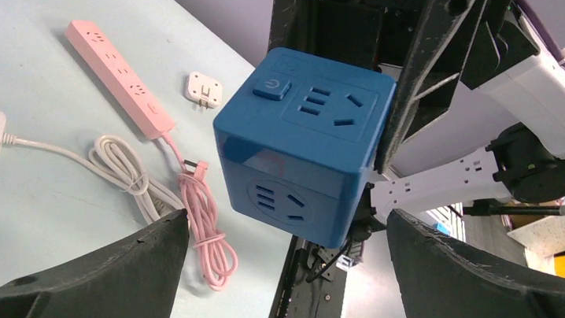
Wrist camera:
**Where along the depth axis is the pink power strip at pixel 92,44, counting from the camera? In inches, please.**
19.3 in

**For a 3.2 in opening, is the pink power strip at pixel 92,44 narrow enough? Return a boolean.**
true

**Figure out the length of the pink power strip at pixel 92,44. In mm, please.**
204 mm

